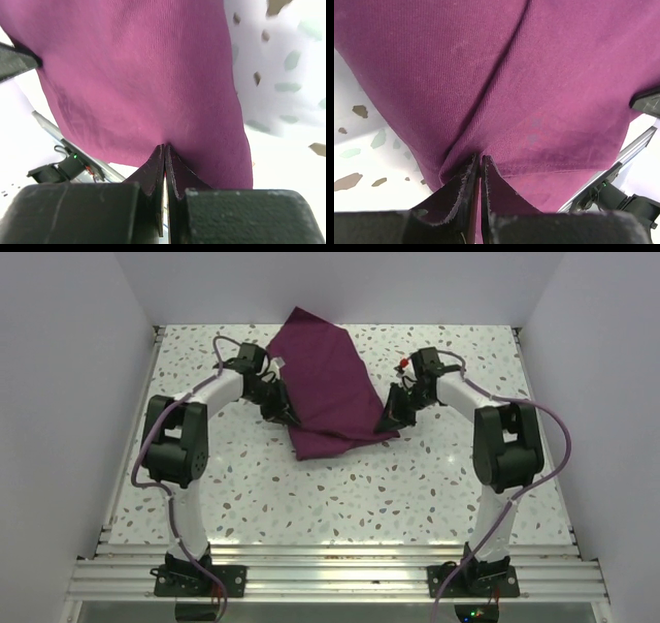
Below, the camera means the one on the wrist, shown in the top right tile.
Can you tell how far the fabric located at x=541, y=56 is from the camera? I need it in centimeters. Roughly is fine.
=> 12 centimeters
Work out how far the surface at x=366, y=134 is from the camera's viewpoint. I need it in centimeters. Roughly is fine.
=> 14 centimeters
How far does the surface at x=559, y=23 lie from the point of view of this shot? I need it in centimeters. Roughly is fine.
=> 11 centimeters
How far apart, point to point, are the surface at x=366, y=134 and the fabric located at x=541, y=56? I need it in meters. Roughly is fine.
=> 0.11 meters
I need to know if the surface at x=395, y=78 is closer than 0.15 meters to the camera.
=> Yep
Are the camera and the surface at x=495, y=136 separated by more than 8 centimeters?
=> Yep
